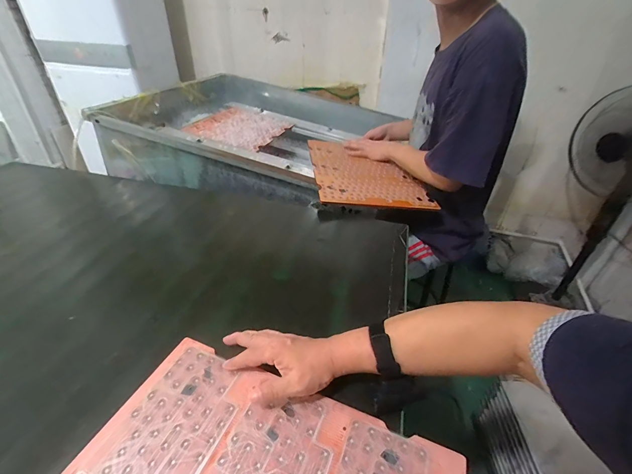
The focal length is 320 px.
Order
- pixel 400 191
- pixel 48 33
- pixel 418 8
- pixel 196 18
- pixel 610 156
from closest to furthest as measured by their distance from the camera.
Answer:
pixel 400 191, pixel 610 156, pixel 418 8, pixel 48 33, pixel 196 18

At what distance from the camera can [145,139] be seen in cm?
91.9

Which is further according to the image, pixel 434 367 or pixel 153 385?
pixel 153 385

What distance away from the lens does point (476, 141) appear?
0.694 m

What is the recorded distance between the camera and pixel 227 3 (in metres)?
1.426

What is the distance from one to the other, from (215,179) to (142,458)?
74.8cm

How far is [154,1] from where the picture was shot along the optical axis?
1.263 metres

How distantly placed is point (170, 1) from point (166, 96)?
59.5 centimetres

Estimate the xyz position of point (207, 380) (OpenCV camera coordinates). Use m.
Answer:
(-0.140, 0.185, 0.408)

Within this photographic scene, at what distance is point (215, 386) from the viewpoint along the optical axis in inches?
15.81

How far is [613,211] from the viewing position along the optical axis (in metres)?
1.053

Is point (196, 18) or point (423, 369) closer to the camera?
point (423, 369)

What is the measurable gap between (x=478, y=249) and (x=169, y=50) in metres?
1.630

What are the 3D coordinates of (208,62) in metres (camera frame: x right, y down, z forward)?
(-0.539, -0.880, 1.592)

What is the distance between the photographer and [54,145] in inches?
66.01

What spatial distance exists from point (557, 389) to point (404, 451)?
16.9 cm

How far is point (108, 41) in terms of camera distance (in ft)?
4.067

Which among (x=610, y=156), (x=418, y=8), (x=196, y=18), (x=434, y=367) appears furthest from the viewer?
(x=196, y=18)

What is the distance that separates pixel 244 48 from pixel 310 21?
34.9 cm

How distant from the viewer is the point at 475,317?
0.343 m

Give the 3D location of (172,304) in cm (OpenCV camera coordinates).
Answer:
(-23.5, 11.0, 51.7)

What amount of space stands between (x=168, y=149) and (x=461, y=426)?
126.2 cm

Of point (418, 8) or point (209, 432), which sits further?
point (418, 8)
